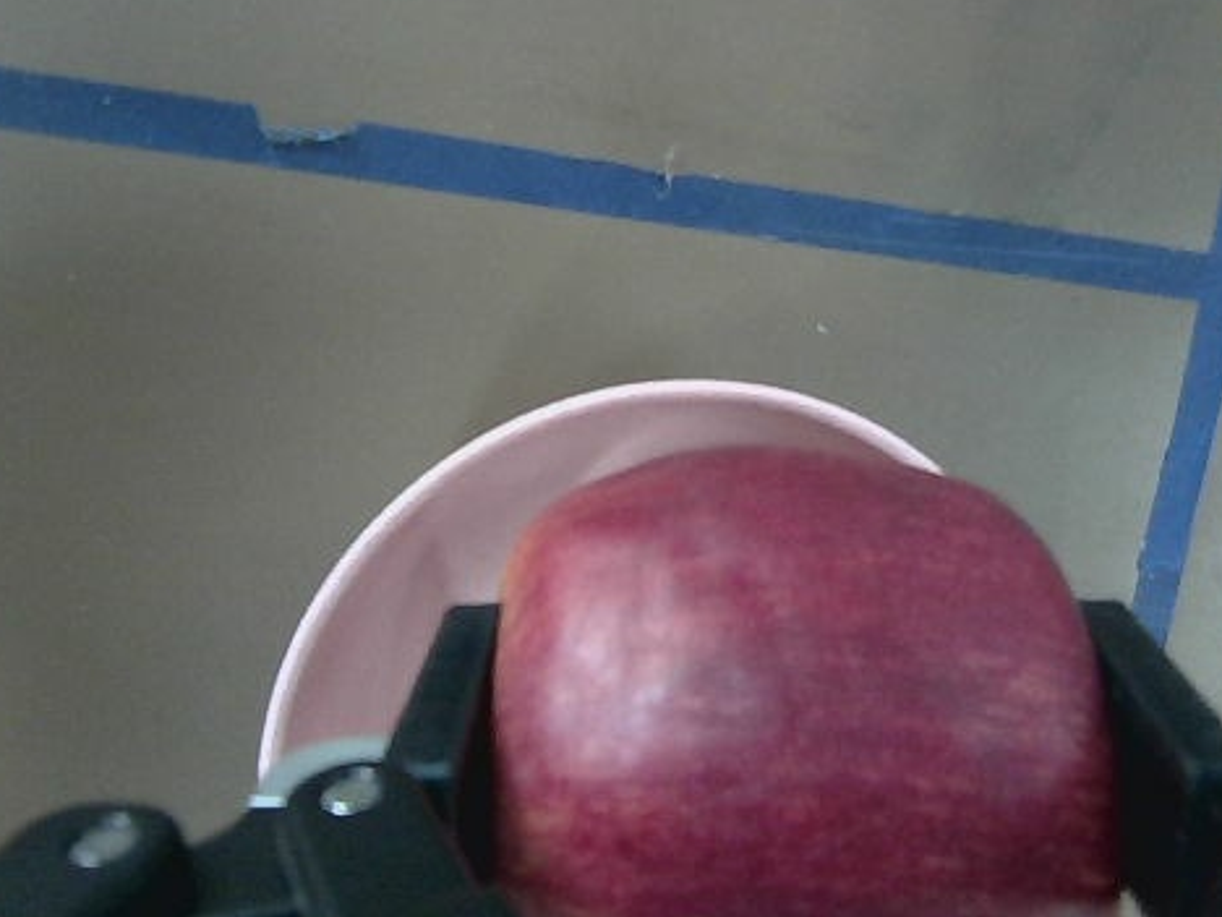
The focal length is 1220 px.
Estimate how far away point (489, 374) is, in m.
0.222
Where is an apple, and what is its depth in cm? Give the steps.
Pixel: (805, 766)
Edges: (494, 724), (1105, 724)
Span in the image = 1105 − 494 = 611 px
Actual span ≈ 6.4 cm
Depth = focal length × actual span / span in the image = 1220 × 6.4 / 611 = 12.8 cm
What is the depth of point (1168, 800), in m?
0.121
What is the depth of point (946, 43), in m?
0.229
